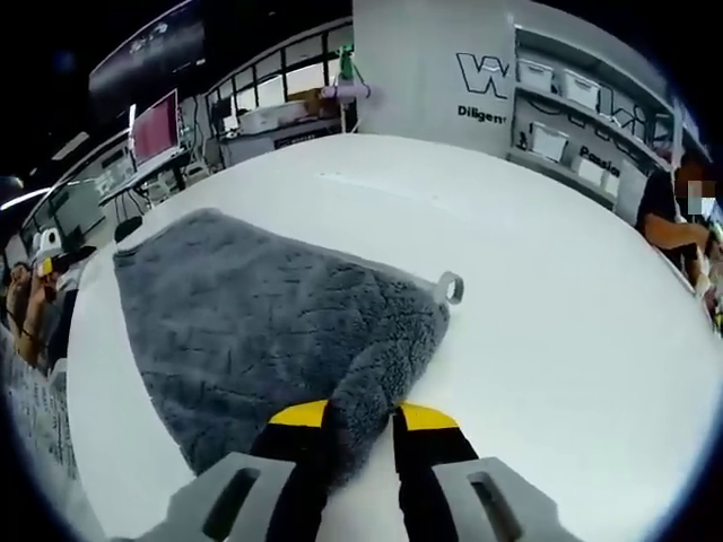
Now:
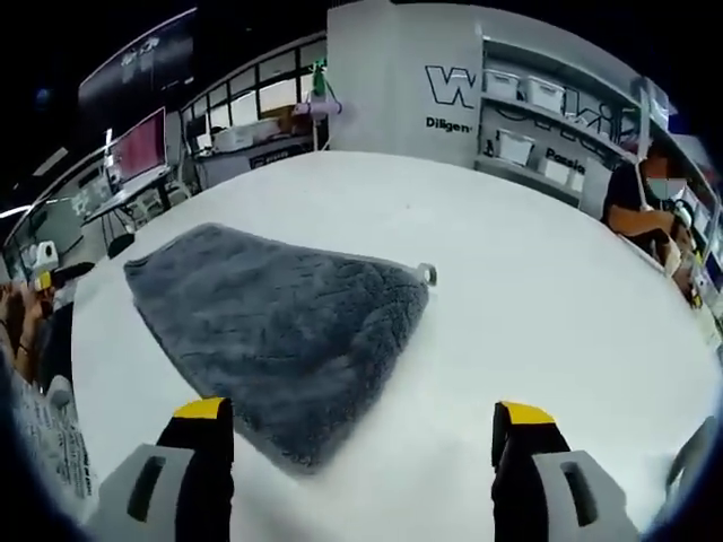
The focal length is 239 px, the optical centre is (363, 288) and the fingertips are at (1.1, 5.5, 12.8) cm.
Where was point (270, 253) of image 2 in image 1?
[258, 248]
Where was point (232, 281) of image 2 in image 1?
[211, 283]
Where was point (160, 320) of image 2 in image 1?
[131, 324]
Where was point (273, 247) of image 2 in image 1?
[264, 240]
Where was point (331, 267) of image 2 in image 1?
[322, 272]
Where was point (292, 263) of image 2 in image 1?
[278, 263]
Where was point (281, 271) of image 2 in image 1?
[264, 273]
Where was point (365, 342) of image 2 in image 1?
[347, 396]
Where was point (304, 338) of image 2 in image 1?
[277, 376]
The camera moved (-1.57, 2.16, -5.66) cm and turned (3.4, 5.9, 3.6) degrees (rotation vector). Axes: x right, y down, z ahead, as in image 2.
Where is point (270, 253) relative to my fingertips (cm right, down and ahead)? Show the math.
Match in image 1: (258, 248)
Lens distortion: small
With the camera's turn undone = (258, 248) rotated by (-3.4, -5.9, -3.6) degrees = (226, 268)
Disparity in x = 226 - 270 = -44 px
Pixels from centre = 226 - 363 = -137 px
Depth = (focal length * move right - pixels from centre * move ahead) / disparity = (239 * (-1.57) - (-137) * (-5.66)) / (-44) = (-375.23 - 775.42) / (-44) = -1150.65 / (-44) = 26.2 cm
Right of the camera: about -10.8 cm
Down from the camera: about -4.1 cm
Offset = (right, down, depth) - fingertips = (-10.8, -4.1, 26.2) - (1.1, 5.5, 12.8) = (-11.9, -9.6, 13.4) cm
Between the fingers? no
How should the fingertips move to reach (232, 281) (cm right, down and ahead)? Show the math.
Match in image 1: (211, 283)
Lens distortion: too large to triangulate
Depth by eye: about 21.8 cm
Right of the camera: about -13.5 cm
Down from the camera: about -0.7 cm
Offset = (right, down, depth) - fingertips = (-13.5, -0.7, 21.8) - (1.1, 5.5, 12.8) = (-14.6, -6.2, 9.0) cm
Between the fingers? no
